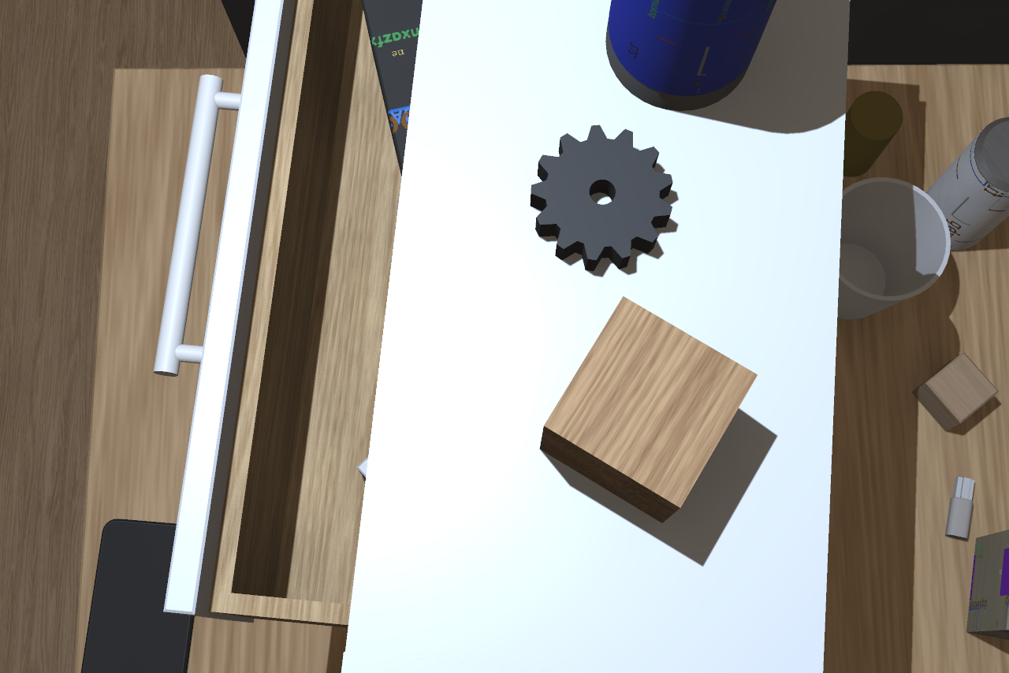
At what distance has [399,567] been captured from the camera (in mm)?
501

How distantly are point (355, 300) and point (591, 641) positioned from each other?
0.24m

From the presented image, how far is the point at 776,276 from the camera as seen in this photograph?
1.729ft

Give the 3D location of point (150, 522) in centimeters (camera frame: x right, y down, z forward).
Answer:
(-24.8, 13.0, 95.1)

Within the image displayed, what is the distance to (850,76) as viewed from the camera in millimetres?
1036

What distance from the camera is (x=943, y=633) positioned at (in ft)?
3.09

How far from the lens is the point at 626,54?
0.52m

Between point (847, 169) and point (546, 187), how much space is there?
545 millimetres

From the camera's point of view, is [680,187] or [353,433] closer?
[680,187]

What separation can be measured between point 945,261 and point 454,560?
51.8cm

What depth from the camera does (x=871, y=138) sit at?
3.096ft

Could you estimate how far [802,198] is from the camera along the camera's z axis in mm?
534

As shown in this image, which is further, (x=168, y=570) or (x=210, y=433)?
(x=168, y=570)

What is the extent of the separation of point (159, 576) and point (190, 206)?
0.41 m

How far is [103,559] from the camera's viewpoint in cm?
94.3

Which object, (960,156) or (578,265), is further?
(960,156)

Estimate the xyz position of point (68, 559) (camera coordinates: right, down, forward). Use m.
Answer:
(-0.570, 0.292, 1.776)
